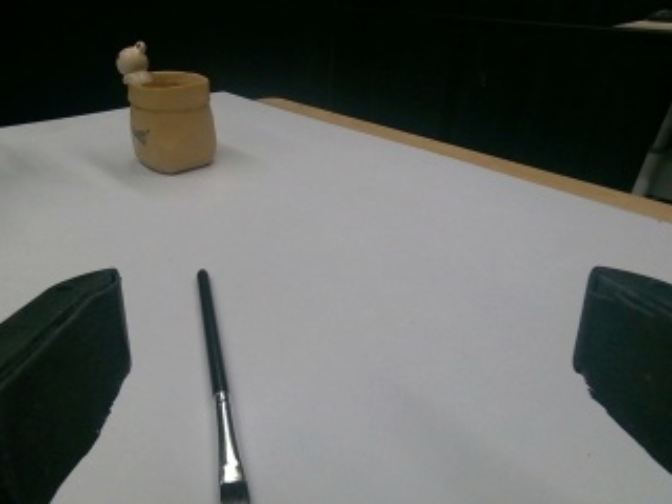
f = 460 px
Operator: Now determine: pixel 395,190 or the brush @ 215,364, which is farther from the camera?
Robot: Pixel 395,190, it's more distant.
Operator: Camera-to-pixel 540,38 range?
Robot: 105.8 cm, roughly.
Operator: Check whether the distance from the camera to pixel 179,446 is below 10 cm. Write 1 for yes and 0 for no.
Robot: 0
